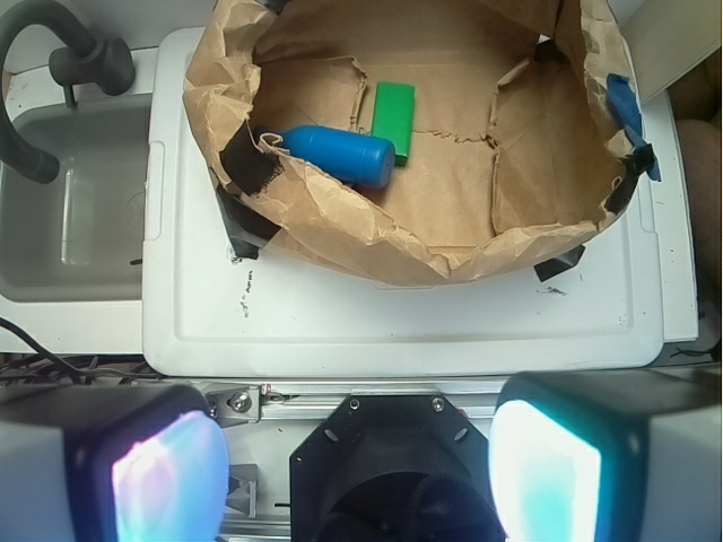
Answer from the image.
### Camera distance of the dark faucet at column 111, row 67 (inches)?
12.0 inches

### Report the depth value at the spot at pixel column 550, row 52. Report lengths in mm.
279 millimeters

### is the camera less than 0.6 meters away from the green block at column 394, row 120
Yes

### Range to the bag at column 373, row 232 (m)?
0.168 meters

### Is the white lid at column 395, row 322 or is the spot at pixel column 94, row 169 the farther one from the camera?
The spot at pixel column 94, row 169

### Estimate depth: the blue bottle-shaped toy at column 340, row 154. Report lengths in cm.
25.8 centimeters

